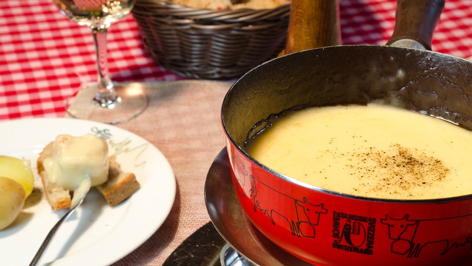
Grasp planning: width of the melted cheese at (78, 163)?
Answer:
~0.038 meters
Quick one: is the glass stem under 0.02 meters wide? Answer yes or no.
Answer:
Yes
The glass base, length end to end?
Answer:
~0.068 meters
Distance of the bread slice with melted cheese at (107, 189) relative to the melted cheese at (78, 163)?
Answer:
~0.025 meters
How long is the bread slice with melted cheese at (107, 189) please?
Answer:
~0.063 meters
